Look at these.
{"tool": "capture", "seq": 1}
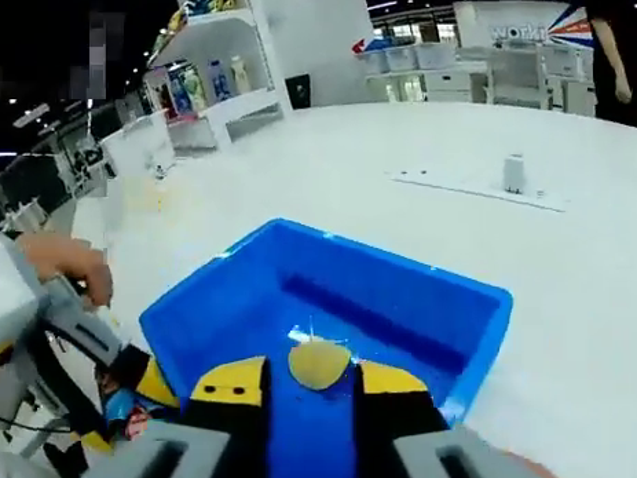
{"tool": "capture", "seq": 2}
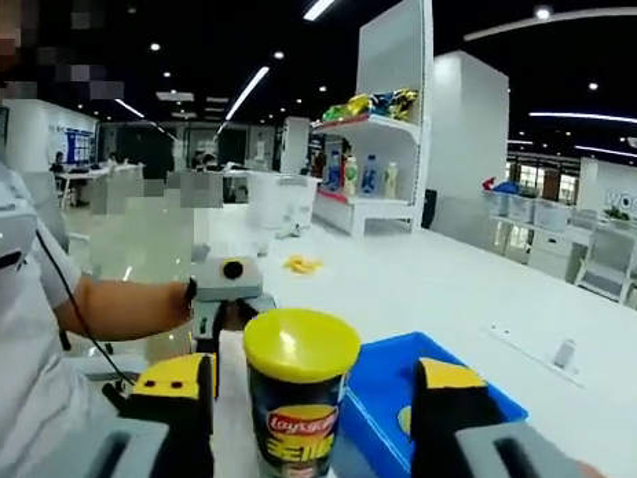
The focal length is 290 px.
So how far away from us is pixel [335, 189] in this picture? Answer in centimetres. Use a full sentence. Judging by eye, pixel [335, 189] is 140.3 cm from the camera.
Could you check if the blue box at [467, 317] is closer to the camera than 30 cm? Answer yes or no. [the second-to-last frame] yes
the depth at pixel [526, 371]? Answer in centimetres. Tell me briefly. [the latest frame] Pixel [526, 371] has a depth from the camera of 38.5 cm.
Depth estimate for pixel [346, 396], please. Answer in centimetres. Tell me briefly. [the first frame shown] Looking through the camera, pixel [346, 396] is about 18.8 cm away.
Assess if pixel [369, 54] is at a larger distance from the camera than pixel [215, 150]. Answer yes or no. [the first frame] yes
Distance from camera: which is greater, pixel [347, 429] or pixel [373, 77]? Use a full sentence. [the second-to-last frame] Measured from the camera, the farther of pixel [347, 429] and pixel [373, 77] is pixel [373, 77].
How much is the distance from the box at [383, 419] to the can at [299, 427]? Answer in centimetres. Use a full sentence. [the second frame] The actual distance between the box at [383, 419] and the can at [299, 427] is close to 23.4 cm.
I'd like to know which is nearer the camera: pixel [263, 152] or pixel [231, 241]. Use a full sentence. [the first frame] Looking at pixel [263, 152] and pixel [231, 241], what sits nearer the lens is pixel [231, 241].
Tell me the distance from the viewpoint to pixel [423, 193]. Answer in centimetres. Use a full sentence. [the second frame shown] Relative to the camera, pixel [423, 193] sits at a depth of 133.6 cm.
